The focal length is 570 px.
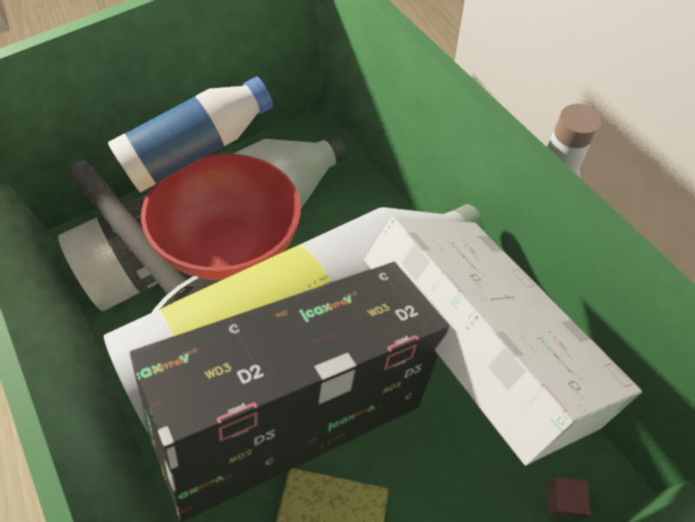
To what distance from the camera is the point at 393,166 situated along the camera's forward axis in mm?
662

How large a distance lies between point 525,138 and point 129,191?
1.556ft

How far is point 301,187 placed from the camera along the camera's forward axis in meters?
0.61

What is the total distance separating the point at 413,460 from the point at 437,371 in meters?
0.09

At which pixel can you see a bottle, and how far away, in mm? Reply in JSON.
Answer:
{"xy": [188, 132], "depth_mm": 486}

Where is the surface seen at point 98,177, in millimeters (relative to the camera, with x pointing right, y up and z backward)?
(-242, 81, -554)

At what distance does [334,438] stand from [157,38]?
1.397ft

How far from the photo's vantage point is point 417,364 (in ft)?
1.16

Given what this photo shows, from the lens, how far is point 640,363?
1.426 feet

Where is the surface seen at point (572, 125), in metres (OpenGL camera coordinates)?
(0.168, 0.100, -0.424)

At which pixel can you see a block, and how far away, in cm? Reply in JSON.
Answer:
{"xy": [568, 498], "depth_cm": 48.0}

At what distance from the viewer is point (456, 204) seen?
0.57 meters

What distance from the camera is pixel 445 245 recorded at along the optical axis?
1.250ft

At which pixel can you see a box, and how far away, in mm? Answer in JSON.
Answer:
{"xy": [506, 337], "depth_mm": 324}

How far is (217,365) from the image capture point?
0.30 meters

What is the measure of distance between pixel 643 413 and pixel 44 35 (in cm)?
60.7

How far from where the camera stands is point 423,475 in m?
0.52

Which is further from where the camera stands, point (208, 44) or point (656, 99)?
point (656, 99)

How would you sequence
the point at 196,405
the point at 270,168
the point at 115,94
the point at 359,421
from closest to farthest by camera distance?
the point at 196,405 < the point at 359,421 < the point at 270,168 < the point at 115,94

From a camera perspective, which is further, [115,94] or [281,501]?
[115,94]
